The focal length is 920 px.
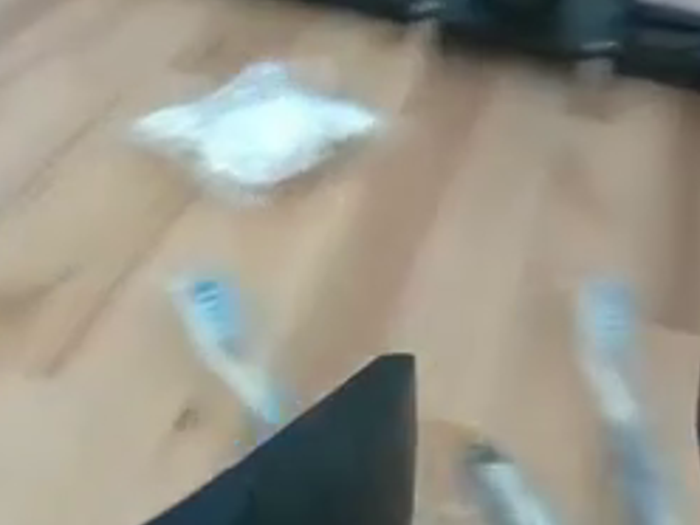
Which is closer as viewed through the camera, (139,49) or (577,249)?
(577,249)

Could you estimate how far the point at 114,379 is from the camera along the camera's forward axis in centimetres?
35.9

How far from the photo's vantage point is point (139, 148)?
47.0 centimetres

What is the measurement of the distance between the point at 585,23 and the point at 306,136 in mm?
203

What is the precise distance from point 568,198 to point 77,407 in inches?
9.78

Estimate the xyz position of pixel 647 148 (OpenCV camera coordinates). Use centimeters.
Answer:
(16.7, -6.4, 49.3)

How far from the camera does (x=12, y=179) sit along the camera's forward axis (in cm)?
44.7

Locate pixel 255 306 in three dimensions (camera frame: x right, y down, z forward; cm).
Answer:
(-3.7, 1.8, 39.0)

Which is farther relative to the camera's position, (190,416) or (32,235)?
(32,235)

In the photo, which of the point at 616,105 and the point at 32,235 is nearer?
the point at 32,235

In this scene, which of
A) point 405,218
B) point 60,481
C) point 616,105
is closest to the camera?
point 60,481

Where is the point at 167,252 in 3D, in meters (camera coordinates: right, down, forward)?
(-0.077, -0.005, 0.414)

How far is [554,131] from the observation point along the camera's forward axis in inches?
19.80

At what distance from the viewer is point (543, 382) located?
0.36m

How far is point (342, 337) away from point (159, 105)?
19.0 centimetres

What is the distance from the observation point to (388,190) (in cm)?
45.4

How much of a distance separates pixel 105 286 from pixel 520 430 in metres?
0.18

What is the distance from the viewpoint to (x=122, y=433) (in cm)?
34.1

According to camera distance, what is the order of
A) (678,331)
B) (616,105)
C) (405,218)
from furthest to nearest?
(616,105) > (405,218) > (678,331)

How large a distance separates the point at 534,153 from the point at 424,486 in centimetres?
22.4

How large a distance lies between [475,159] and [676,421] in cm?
18.5

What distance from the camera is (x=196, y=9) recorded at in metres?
0.58

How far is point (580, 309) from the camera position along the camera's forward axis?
39.5 cm
